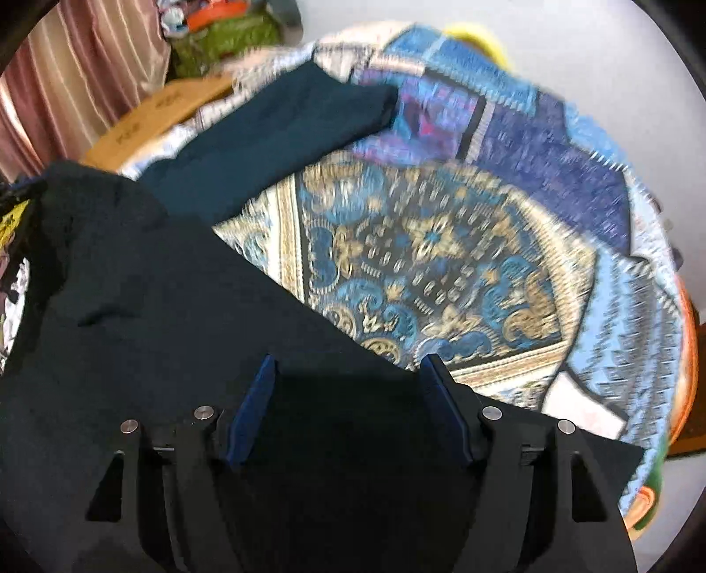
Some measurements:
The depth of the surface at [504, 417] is 6.5 centimetres.
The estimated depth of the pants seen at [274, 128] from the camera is 25.5 centimetres.
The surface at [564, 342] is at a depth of 13.4 centimetres.
